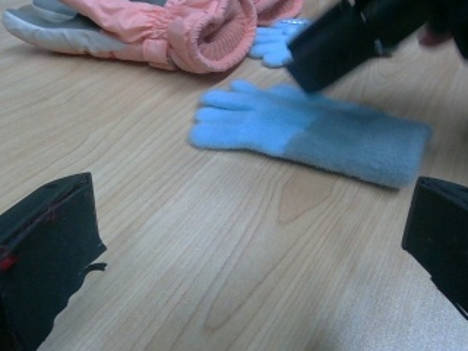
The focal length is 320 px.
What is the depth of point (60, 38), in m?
0.26
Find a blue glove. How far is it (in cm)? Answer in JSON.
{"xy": [329, 135], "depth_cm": 17.7}
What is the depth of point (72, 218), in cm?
7.7
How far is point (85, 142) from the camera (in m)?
0.20
